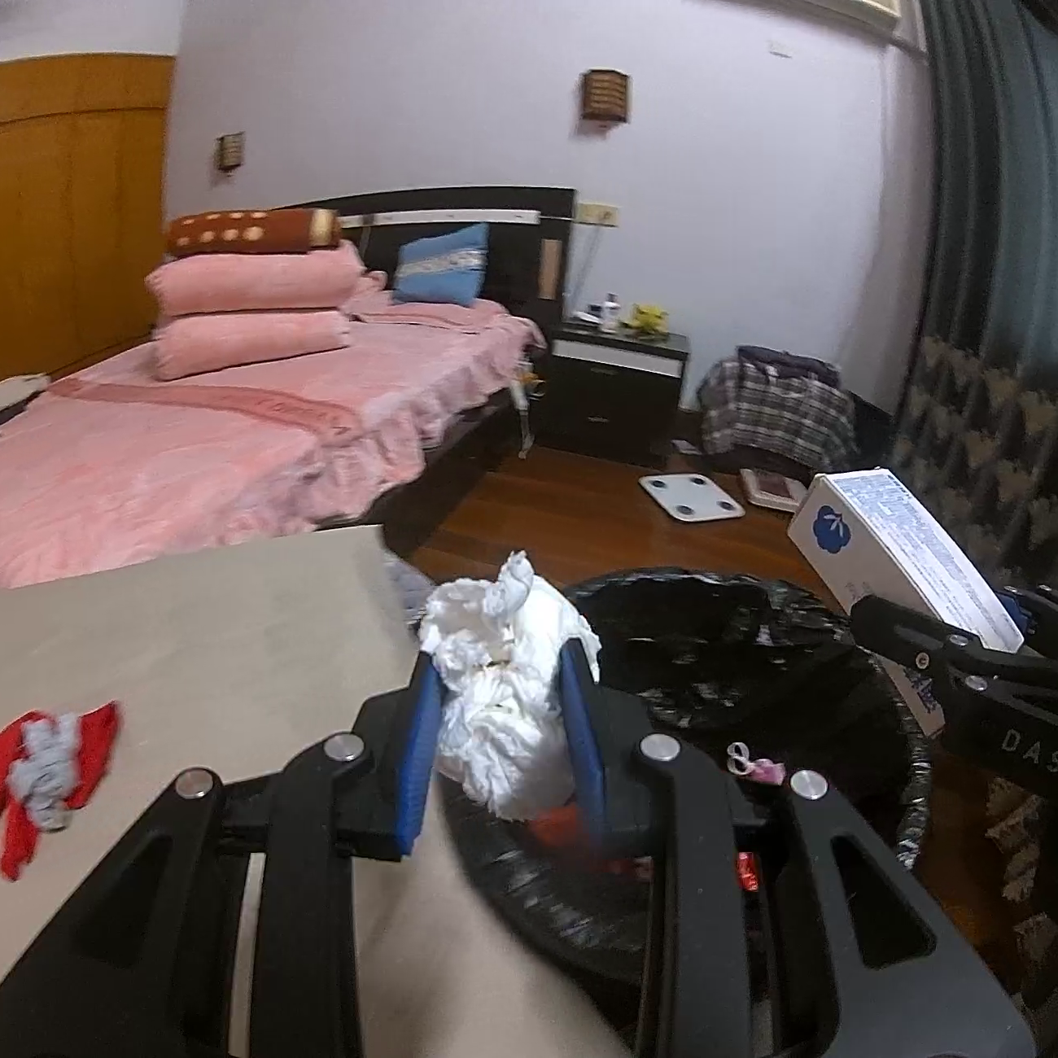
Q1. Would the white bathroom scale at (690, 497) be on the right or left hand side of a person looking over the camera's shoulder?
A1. right

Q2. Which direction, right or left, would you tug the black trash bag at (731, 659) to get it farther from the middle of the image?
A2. right

